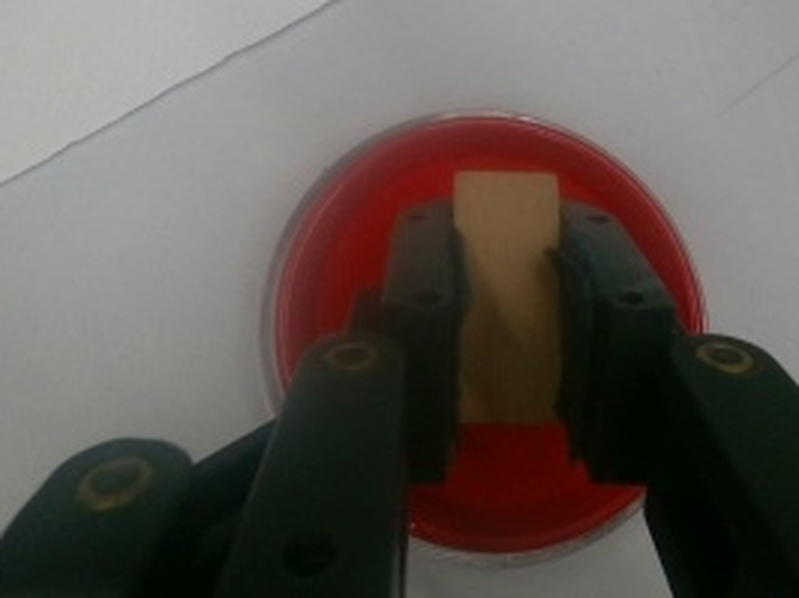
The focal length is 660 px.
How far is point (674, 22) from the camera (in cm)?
15.2
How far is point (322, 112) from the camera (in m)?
0.134
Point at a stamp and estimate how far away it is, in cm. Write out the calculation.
Location: (503, 283)
Edge pixels: (507, 172), (507, 422)
Size in pixels = 422 - 172 = 250 px
True size: about 3.5 cm
Distance = focal length * true size / size in pixels = 660 * 3.5 / 250 = 9.2 cm
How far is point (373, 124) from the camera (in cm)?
13.5
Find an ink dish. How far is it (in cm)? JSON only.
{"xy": [325, 250], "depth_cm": 11.3}
